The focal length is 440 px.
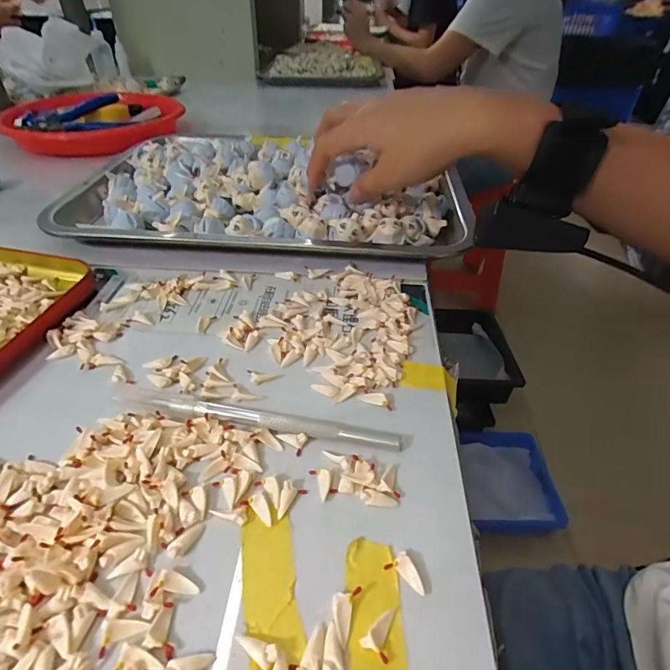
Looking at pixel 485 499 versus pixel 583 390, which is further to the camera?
pixel 583 390

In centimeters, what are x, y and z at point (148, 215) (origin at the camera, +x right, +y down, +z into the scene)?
(-15.3, -9.8, 36.1)

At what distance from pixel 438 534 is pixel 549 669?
0.183 meters

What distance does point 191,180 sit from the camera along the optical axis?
0.411 metres

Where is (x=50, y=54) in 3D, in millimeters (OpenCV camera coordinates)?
(-401, -396, 621)

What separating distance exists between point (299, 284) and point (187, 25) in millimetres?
859

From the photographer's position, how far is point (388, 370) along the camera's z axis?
9.85 inches

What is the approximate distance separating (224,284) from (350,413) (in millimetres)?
146

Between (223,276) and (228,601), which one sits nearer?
(228,601)

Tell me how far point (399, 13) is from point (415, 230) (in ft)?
8.753

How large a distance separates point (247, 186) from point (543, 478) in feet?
3.113

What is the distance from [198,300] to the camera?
305 millimetres

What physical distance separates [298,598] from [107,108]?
0.641 m

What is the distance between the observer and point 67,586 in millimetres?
161

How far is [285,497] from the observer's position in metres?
0.189

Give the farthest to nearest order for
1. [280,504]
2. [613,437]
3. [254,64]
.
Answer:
[613,437] → [254,64] → [280,504]

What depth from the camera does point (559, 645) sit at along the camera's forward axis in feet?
0.926

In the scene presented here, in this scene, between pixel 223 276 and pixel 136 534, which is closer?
pixel 136 534

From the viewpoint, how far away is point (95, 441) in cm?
20.5

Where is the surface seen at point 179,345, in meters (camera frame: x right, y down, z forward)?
(-0.095, 0.006, 0.269)

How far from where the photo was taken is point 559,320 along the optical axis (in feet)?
4.853

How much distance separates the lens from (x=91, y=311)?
0.291 metres

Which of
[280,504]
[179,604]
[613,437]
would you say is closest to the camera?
[179,604]
